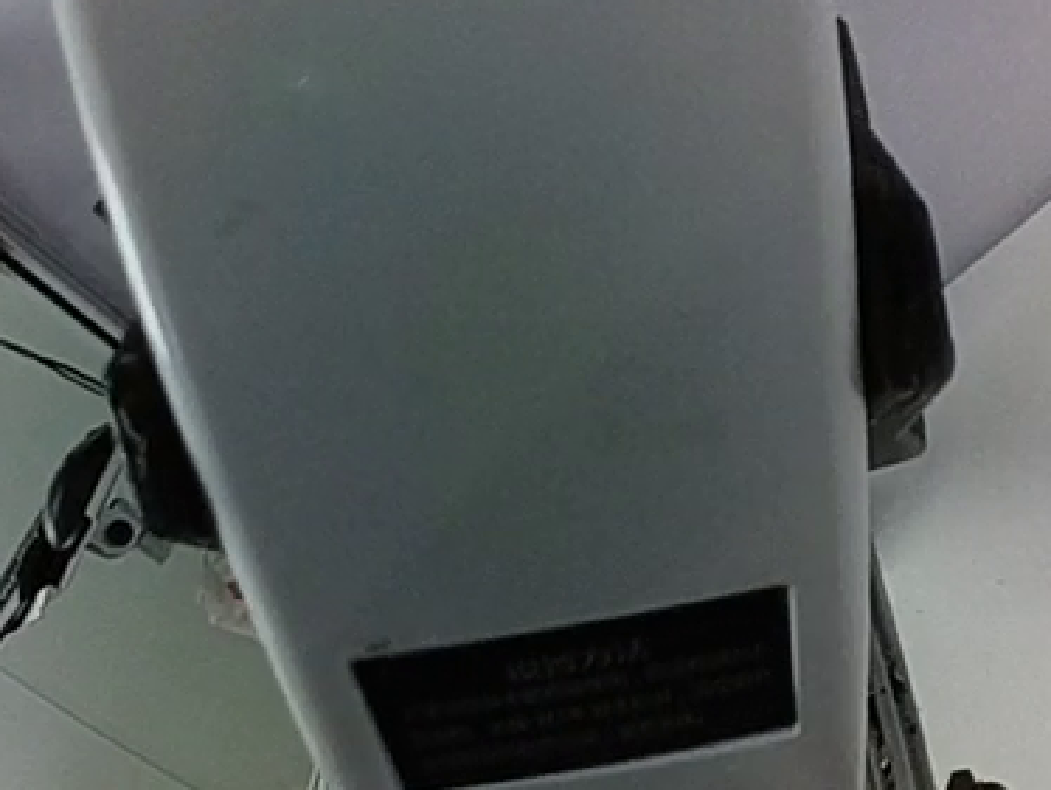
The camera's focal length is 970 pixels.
Physically, the black label is about 36 mm in length.
